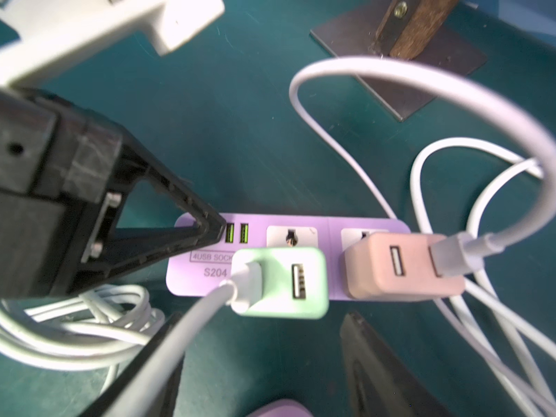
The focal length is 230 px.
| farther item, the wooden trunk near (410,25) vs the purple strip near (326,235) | The wooden trunk |
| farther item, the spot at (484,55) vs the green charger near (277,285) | The spot at (484,55) |
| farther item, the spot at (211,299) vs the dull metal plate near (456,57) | The dull metal plate near (456,57) |
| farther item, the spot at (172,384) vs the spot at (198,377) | The spot at (198,377) |
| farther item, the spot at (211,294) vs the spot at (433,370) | The spot at (433,370) |
